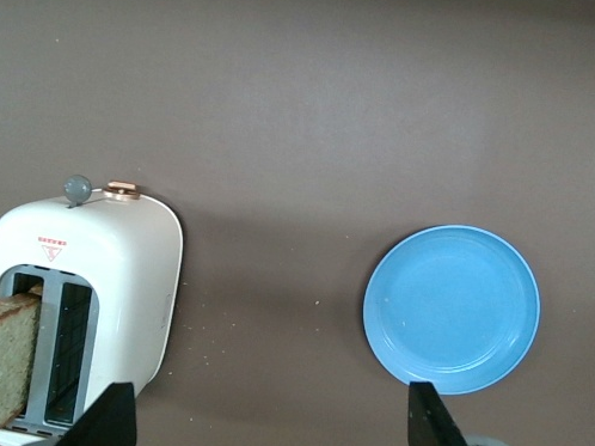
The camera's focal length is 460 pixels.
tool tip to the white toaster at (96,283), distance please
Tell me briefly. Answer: The fingertips are 0.267 meters from the white toaster at (96,283).
